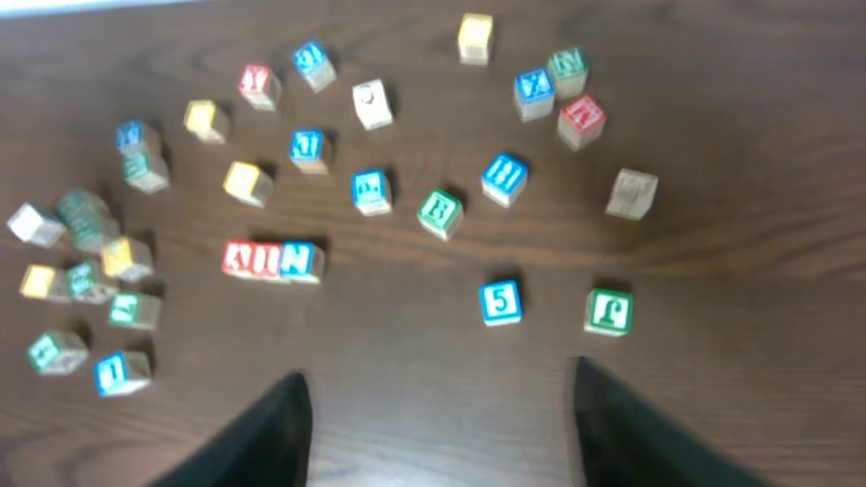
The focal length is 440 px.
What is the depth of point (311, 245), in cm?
40.3
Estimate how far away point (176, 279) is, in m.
0.454
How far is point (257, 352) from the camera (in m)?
0.415
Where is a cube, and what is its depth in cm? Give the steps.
Pixel: (609, 303)
Endpoints: (586, 309), (631, 315)
Size in the image = sqrt((631 - 586)^2 + (315 - 309)^2) = 45 px
Real size: about 3.4 cm
Depth = focal length * real size / size in the image = 440 * 3.4 / 45 = 33.2 cm
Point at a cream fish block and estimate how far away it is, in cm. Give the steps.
Pixel: (248, 183)
Endpoints: (227, 173), (269, 194)
Size in the image = sqrt((269 - 227)^2 + (194 - 173)^2) = 47 px
Real size: about 4.5 cm
Depth = focal length * real size / size in the image = 440 * 4.5 / 47 = 42.1 cm
